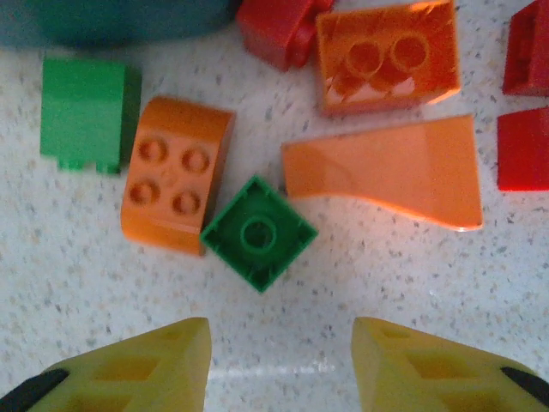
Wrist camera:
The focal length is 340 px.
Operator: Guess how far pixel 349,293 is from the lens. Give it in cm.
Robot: around 14.7 centimetres
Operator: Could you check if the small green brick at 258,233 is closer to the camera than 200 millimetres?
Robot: yes
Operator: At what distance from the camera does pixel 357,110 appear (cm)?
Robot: around 13.1 centimetres
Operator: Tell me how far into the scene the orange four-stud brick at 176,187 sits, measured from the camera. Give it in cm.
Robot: around 12.4 centimetres
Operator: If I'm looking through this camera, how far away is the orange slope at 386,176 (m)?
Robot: around 0.111 metres
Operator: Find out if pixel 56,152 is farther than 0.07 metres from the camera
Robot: yes
